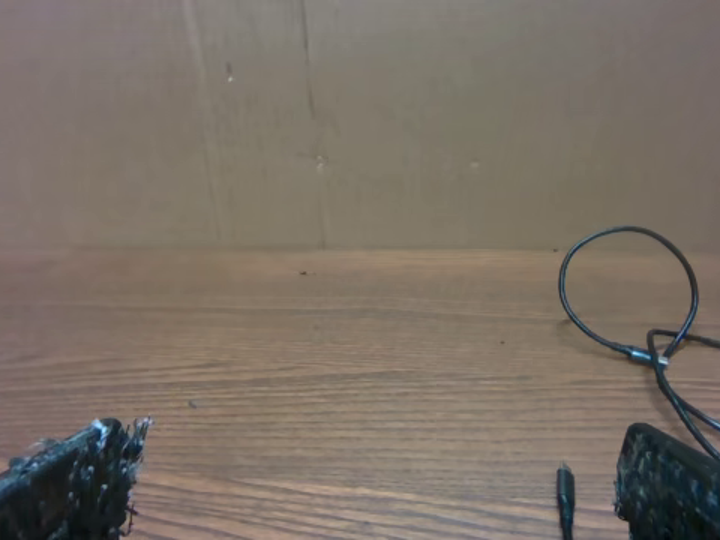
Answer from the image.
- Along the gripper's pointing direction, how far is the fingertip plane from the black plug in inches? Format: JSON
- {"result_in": 5.9}
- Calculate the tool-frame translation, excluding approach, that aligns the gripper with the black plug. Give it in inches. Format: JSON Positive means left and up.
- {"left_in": -4.4, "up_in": -6.9}
